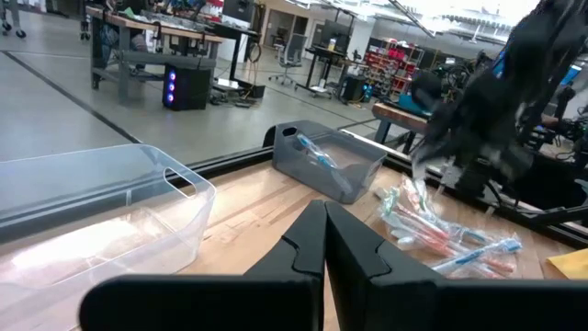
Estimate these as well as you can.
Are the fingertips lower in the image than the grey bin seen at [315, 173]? yes
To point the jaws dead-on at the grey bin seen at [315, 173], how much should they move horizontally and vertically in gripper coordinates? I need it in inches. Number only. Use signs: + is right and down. (0.9, 5.3)
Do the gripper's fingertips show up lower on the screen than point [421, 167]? yes
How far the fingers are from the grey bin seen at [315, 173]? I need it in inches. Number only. 16.7
